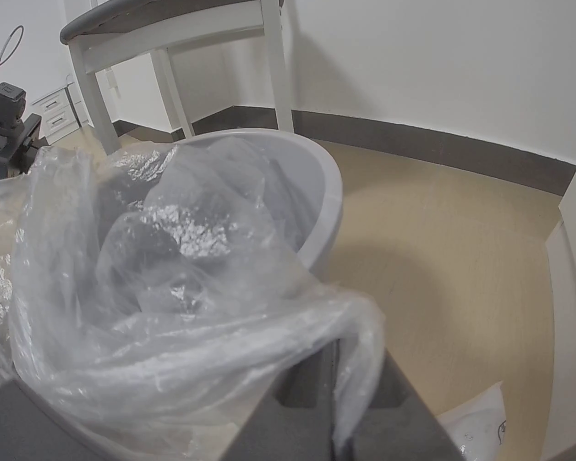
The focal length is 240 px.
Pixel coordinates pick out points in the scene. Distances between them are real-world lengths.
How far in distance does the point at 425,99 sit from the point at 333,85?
10.40 inches

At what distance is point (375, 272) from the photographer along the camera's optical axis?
36.3 centimetres

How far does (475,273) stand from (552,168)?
381 mm

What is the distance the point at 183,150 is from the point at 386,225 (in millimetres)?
364

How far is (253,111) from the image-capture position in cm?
83.9

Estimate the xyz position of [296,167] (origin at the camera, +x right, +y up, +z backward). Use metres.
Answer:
(0.006, 0.050, -0.189)

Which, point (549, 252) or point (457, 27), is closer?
point (549, 252)

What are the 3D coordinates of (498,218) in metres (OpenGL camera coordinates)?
(0.426, 0.010, -0.367)

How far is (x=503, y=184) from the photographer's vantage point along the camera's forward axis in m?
0.428

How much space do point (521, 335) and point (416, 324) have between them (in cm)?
15.8

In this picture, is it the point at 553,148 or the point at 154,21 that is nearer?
the point at 154,21

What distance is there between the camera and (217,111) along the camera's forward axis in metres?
0.855

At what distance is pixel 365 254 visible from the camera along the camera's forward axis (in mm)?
393

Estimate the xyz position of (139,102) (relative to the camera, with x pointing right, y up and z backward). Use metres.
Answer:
(-0.619, 0.477, -0.808)

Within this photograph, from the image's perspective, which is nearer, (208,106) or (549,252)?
(549,252)

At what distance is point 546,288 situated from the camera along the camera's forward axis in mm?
244

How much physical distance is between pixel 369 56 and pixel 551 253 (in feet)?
1.971

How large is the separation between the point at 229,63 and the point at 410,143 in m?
0.721

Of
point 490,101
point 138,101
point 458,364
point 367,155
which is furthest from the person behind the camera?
point 138,101

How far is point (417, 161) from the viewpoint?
561 mm

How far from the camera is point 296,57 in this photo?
23.47 inches

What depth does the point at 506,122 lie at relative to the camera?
356 millimetres

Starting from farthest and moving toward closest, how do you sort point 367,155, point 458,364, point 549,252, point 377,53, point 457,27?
point 367,155, point 377,53, point 457,27, point 549,252, point 458,364
